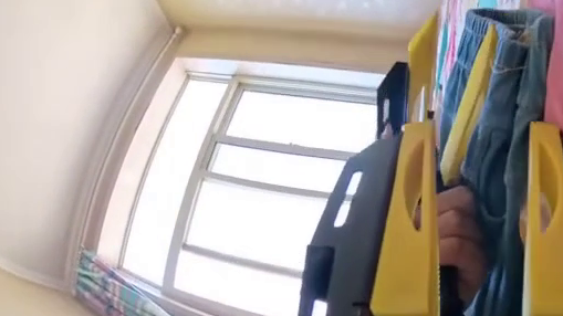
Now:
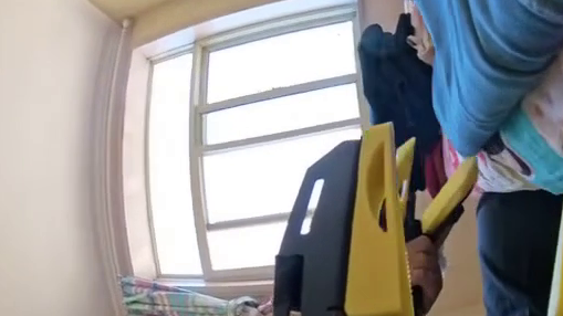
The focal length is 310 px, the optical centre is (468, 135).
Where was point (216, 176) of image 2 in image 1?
[209, 203]
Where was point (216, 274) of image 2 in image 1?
[174, 292]
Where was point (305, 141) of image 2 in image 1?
[304, 201]
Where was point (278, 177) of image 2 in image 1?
[265, 226]
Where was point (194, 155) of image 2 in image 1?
[195, 176]
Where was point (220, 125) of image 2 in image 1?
[230, 159]
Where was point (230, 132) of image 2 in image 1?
[237, 168]
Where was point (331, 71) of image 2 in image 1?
[345, 146]
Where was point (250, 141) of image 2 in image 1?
[252, 184]
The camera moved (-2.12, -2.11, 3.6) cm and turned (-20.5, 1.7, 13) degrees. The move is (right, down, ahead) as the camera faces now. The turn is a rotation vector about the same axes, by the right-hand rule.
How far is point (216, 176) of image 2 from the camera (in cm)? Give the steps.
Match in image 1: (209, 203)
Lens distortion: too large to triangulate
Depth ≈ 140.8 cm
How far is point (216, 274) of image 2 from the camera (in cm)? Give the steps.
Match in image 1: (174, 292)
Lens distortion: too large to triangulate
Depth ≈ 125.7 cm
